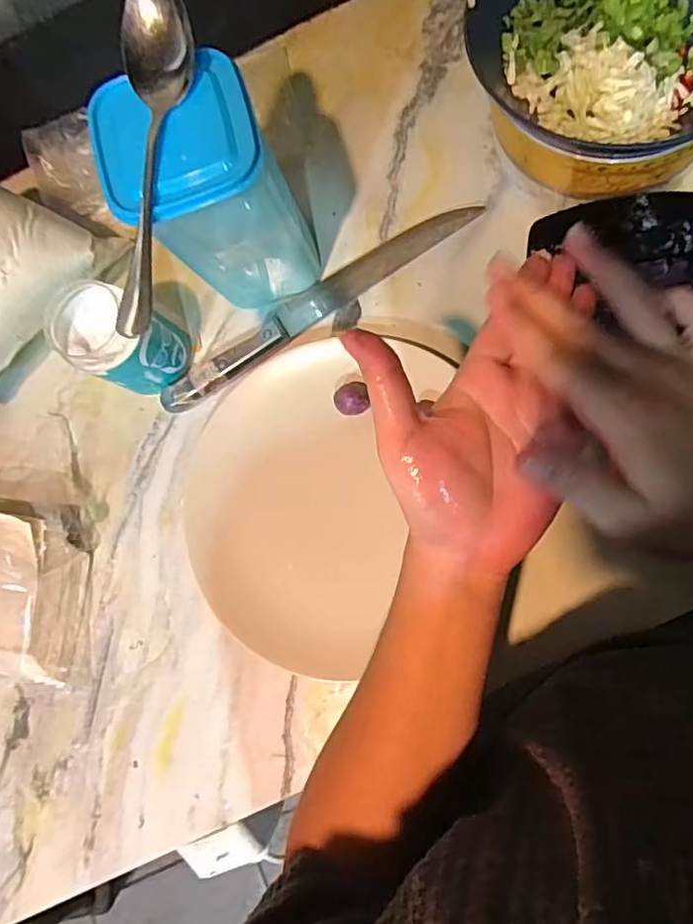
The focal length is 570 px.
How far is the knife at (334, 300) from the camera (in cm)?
46.2
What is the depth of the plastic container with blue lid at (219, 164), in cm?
40.6
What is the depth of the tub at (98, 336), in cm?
44.1
